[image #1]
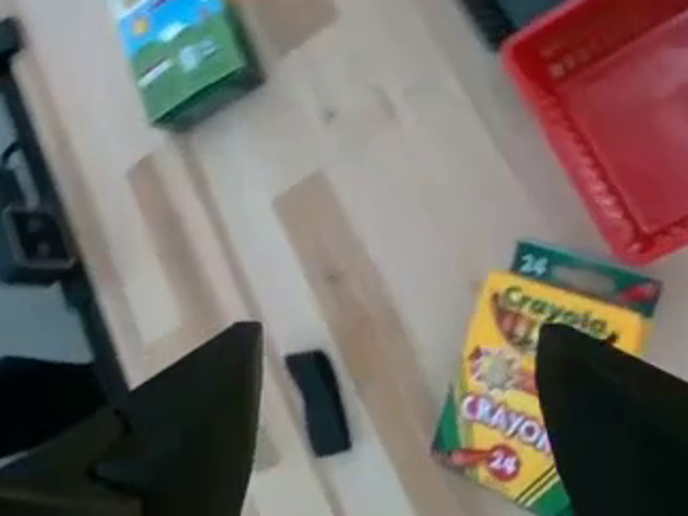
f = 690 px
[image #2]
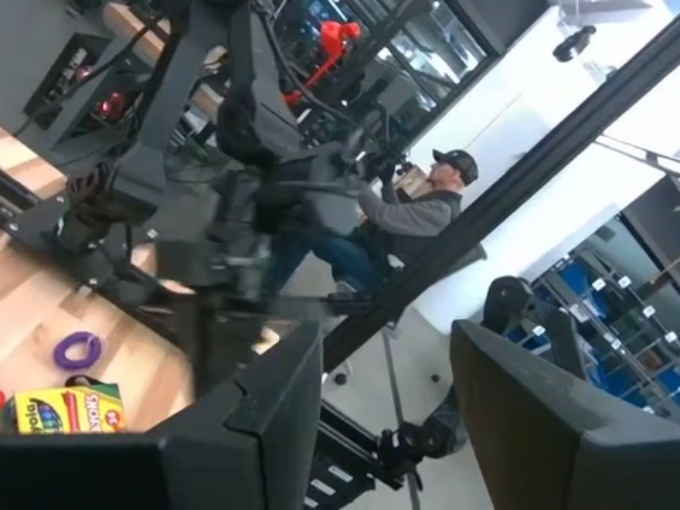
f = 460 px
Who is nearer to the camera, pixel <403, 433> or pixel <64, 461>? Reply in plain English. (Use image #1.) Comparing pixel <403, 433> and pixel <64, 461>, the smaller distance from the camera belongs to pixel <64, 461>.
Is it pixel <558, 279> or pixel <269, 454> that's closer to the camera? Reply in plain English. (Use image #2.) Between pixel <558, 279> and pixel <269, 454>, the lens is nearest to pixel <269, 454>.
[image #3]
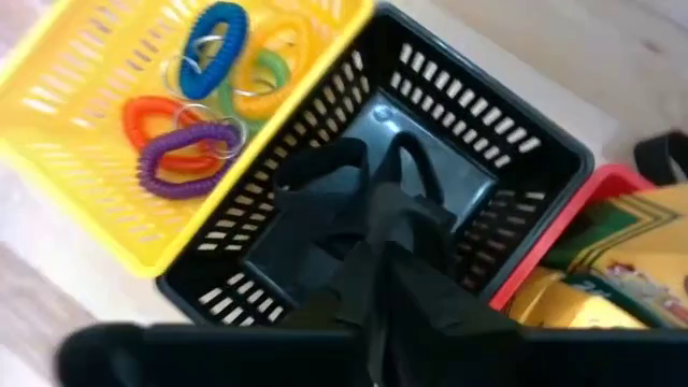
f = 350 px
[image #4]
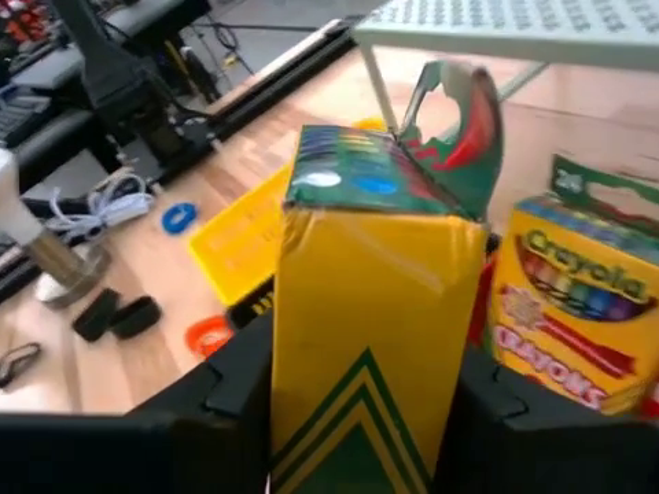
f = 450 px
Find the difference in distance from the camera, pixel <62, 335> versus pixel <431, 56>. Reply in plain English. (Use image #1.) Pixel <62, 335> is more remote from the camera than pixel <431, 56> by 1170 millimetres.
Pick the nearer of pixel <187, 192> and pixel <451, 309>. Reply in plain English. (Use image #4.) For pixel <187, 192> versus pixel <451, 309>, closer to the camera is pixel <451, 309>.
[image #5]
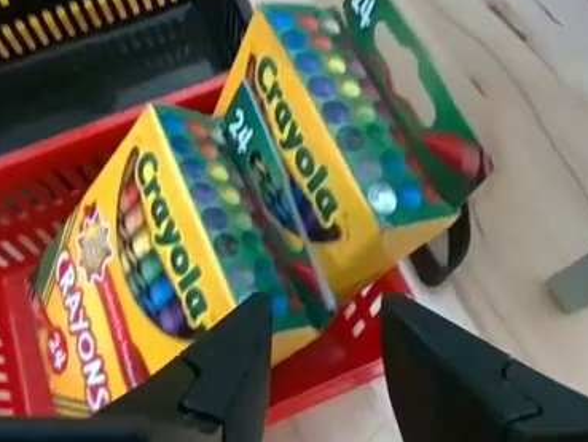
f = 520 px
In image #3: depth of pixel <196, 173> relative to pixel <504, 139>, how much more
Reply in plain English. Behind pixel <504, 139>, at a greater camera distance, sits pixel <196, 173>, by 34 millimetres.
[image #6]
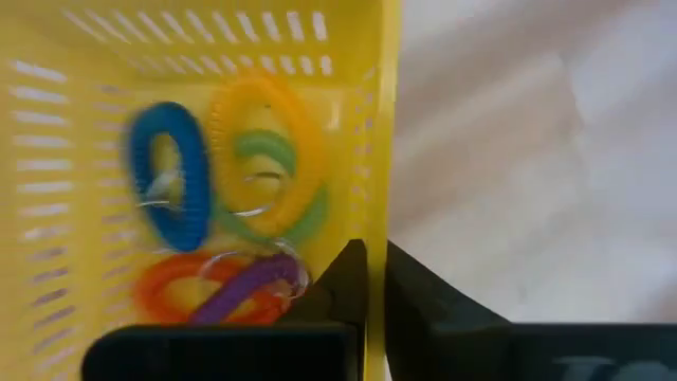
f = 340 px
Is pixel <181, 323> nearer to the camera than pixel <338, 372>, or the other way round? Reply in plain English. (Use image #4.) Comparing how far pixel <338, 372> and pixel <181, 323> are from the camera, the nearer is pixel <338, 372>.
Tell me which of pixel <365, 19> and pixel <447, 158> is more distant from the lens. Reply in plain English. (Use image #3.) From the camera's viewpoint, the farther of pixel <365, 19> and pixel <447, 158> is pixel <447, 158>.
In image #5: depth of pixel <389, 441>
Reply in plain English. The image puts pixel <389, 441> at a depth of 187 millimetres.
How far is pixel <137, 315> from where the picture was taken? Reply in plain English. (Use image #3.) The depth at pixel <137, 315> is 203 millimetres.
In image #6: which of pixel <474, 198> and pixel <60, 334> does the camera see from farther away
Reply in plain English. Of the two, pixel <474, 198> and pixel <60, 334>, the farther is pixel <474, 198>.
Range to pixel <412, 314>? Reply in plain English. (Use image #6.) The estimated depth of pixel <412, 314> from the camera is 66 millimetres.
